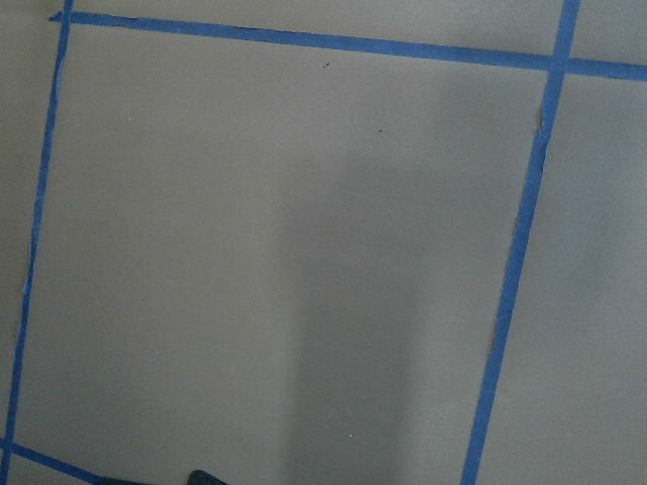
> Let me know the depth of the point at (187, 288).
15.3 in.
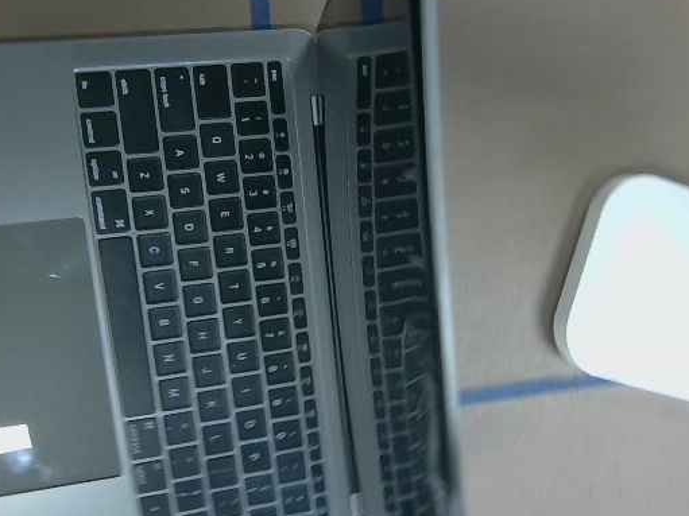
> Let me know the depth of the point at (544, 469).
15.3 in.
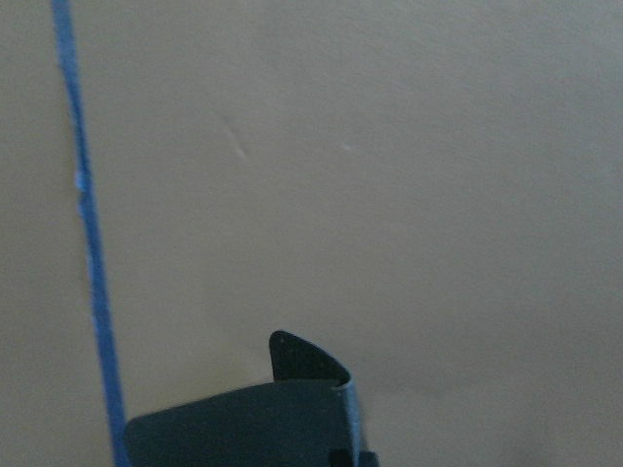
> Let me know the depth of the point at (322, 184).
7.4 in.
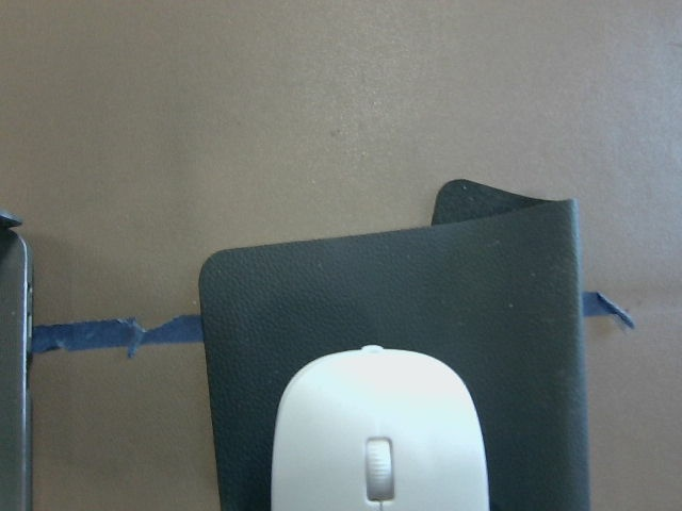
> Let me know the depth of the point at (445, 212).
7.8 in.
